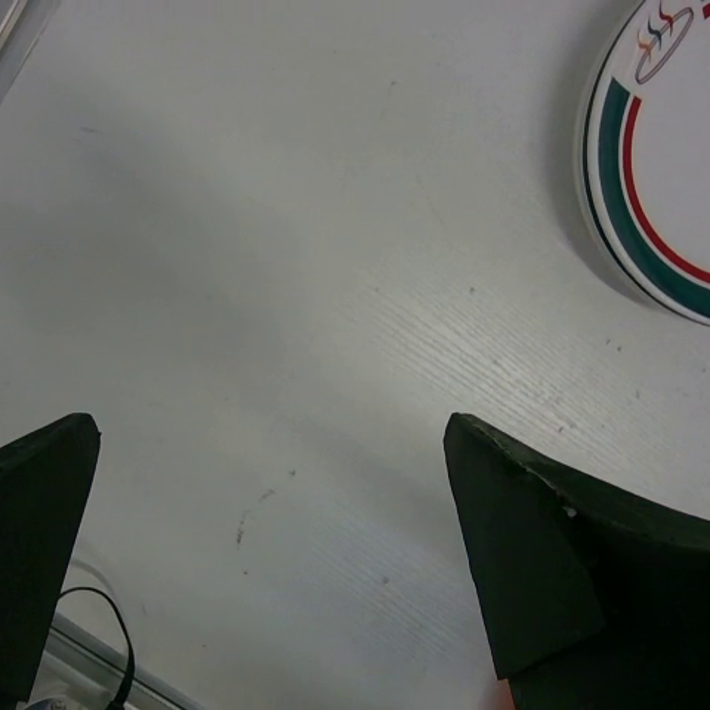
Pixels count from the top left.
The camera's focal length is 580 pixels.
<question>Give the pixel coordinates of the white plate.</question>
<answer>(684,178)</answer>
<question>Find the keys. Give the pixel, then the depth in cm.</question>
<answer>keys not found</answer>
